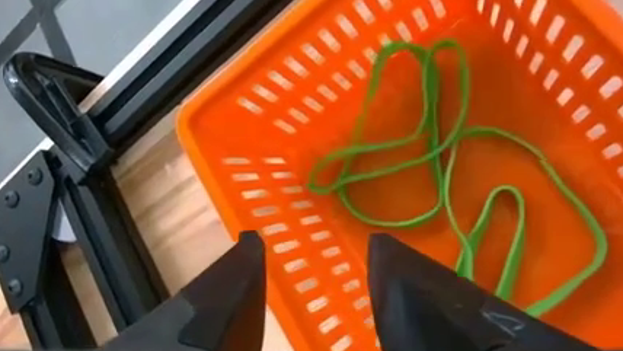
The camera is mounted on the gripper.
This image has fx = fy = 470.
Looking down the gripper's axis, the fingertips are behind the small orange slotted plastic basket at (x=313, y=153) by 3.4 inches.
